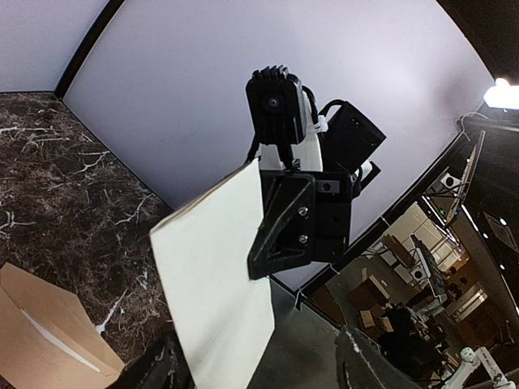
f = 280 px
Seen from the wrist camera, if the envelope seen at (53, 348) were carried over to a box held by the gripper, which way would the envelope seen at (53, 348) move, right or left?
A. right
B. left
A. right
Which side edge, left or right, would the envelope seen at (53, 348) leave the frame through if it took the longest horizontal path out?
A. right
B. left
A. right
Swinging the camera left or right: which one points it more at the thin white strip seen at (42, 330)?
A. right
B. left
B. left
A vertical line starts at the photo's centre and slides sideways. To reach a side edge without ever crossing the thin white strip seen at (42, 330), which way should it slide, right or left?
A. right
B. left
A. right
